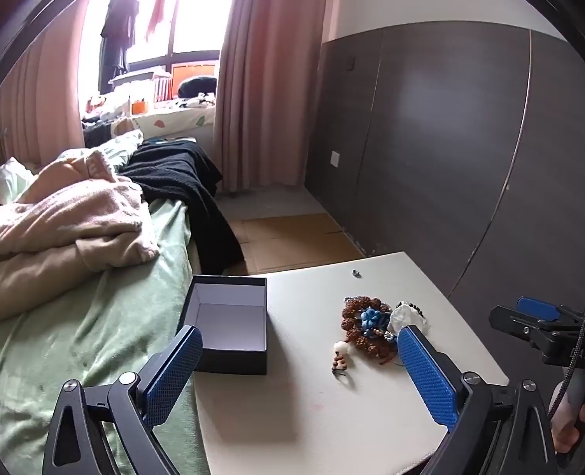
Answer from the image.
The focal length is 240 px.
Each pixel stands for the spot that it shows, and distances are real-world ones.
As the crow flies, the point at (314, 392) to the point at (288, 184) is 1.75 metres.
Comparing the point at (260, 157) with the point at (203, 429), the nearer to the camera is the point at (203, 429).
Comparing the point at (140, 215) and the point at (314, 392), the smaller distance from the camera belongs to the point at (314, 392).
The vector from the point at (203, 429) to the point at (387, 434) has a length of 0.21 metres.
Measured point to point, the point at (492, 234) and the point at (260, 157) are 1.45 metres apart.
